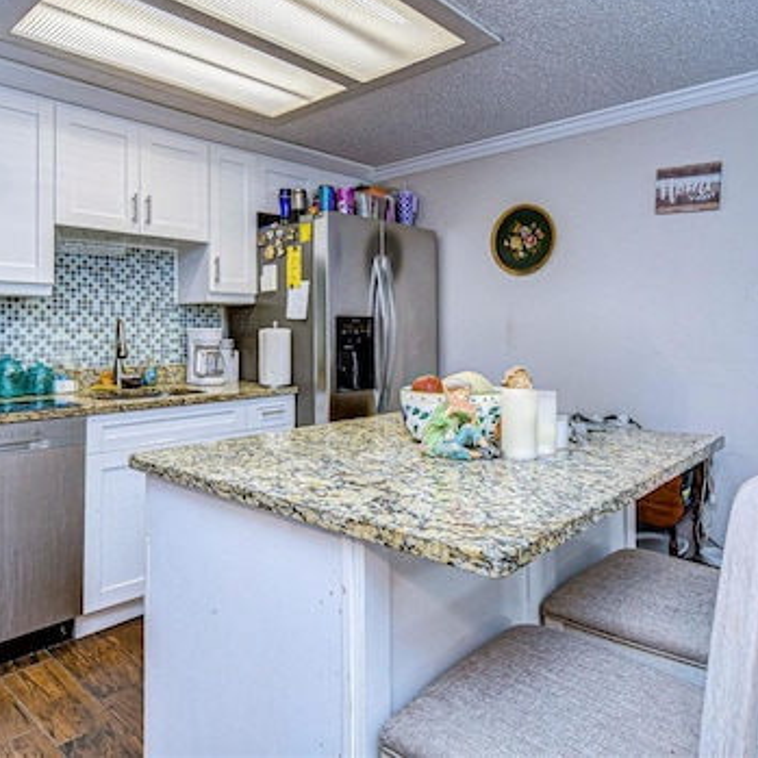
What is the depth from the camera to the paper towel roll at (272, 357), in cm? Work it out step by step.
Edge pixels: (275, 325), (275, 388)
Real size across the view ≈ 33.6 cm
Size in the image = 388 - 325 = 63 px
Focal length ≈ 610 px
Depth = focal length · real size / size in the image = 610 · 33.6 / 63 = 325.3 cm
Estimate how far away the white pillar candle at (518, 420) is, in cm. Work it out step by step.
Edge pixels: (518, 388), (518, 460)
Real size across the view ≈ 15.9 cm
Size in the image = 460 - 388 = 72 px
Depth = focal length · real size / size in the image = 610 · 15.9 / 72 = 134.7 cm
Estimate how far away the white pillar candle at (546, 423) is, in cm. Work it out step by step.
Edge pixels: (546, 390), (546, 455)
Real size across the view ≈ 15.1 cm
Size in the image = 455 - 390 = 65 px
Depth = focal length · real size / size in the image = 610 · 15.1 / 65 = 141.7 cm
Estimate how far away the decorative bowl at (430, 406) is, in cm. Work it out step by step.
Edge pixels: (401, 411), (499, 414)
Real size across the view ≈ 24.4 cm
Size in the image = √((499 - 401)² + (414 - 411)²) = 98 px
Depth = focal length · real size / size in the image = 610 · 24.4 / 98 = 151.9 cm
